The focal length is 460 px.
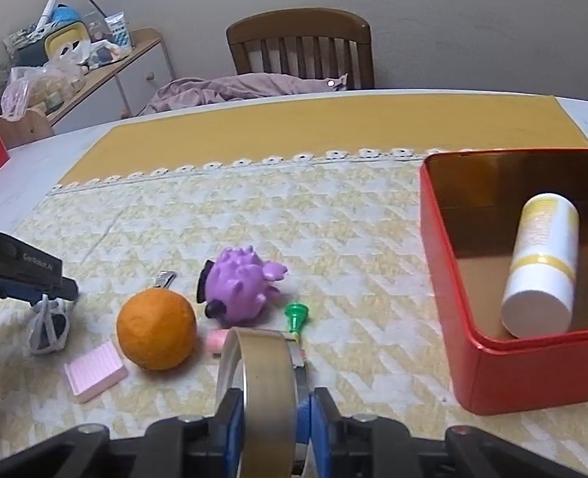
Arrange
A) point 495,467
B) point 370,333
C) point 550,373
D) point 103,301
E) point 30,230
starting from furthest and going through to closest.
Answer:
point 30,230 → point 103,301 → point 370,333 → point 550,373 → point 495,467

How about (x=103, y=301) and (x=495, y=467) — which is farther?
(x=103, y=301)

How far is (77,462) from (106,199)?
48.9cm

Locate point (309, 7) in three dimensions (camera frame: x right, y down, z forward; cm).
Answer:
(4.2, -60.3, 107.8)

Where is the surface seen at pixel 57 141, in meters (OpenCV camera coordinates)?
(-0.428, -0.188, 0.744)

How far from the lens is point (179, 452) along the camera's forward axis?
0.08 m

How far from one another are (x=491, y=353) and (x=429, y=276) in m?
0.13

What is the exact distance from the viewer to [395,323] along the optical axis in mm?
296

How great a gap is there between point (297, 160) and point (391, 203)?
0.423 feet

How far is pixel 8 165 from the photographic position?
2.393ft

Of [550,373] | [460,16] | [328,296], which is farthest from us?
[460,16]

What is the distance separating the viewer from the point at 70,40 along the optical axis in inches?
40.50

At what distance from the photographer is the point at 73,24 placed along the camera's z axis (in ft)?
3.42

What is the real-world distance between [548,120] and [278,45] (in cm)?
90.3

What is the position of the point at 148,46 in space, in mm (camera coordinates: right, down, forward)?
(-404, -555, 1172)

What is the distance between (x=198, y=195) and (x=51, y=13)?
1.06 meters

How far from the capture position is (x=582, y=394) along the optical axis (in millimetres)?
213

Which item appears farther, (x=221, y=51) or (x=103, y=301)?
(x=221, y=51)

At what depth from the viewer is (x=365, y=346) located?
11.20 inches

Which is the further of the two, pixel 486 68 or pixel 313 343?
pixel 486 68

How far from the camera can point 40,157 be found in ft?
2.30

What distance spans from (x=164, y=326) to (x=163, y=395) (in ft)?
0.16

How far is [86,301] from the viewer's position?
1.219ft
